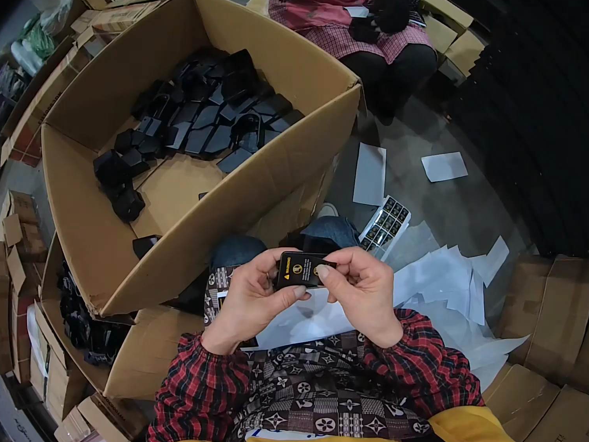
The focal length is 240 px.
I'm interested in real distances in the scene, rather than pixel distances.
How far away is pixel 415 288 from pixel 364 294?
0.65 metres

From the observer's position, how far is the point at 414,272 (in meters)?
0.76

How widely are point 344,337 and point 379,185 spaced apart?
60.7 centimetres

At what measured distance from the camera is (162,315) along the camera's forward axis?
1.907 ft

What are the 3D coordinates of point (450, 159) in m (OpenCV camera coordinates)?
(0.658, -0.272, 0.846)

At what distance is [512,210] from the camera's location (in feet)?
2.49

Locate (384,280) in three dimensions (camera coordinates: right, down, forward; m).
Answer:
(0.085, 0.056, 0.214)

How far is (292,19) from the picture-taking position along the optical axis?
54.0cm

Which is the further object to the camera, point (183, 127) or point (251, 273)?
point (183, 127)

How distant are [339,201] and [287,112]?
0.38 meters

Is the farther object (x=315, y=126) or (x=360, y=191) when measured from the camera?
(x=360, y=191)

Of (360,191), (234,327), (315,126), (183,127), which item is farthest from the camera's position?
(360,191)

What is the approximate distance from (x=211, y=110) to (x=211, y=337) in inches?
20.67

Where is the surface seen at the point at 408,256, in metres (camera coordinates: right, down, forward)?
(0.403, 0.121, 0.780)

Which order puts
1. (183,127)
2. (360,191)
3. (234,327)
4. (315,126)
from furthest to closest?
(360,191)
(183,127)
(315,126)
(234,327)

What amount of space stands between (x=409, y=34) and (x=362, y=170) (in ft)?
1.68

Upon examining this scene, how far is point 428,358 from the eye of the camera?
218 millimetres

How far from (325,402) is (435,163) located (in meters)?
0.94

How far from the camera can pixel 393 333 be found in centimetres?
21.6

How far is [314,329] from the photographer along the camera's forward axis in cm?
35.3

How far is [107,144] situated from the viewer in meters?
0.60

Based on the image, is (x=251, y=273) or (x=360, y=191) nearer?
(x=251, y=273)

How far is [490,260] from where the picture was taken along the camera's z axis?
0.78 metres
